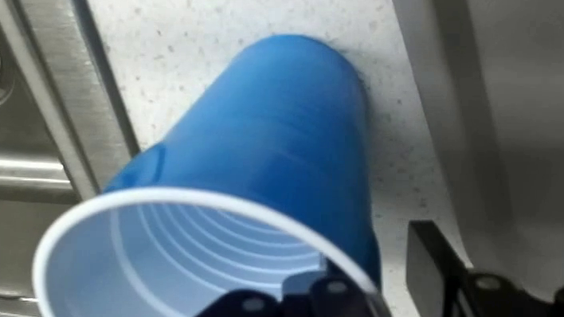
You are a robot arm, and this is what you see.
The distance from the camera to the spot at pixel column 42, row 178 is 46.3 cm.
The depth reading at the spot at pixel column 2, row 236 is 44.8 cm.
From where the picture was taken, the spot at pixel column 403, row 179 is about 24.9 cm away.
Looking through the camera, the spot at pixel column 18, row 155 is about 46.7 cm away.
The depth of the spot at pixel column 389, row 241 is 27.3 cm.
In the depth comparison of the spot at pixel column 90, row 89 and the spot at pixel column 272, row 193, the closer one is the spot at pixel column 272, row 193.
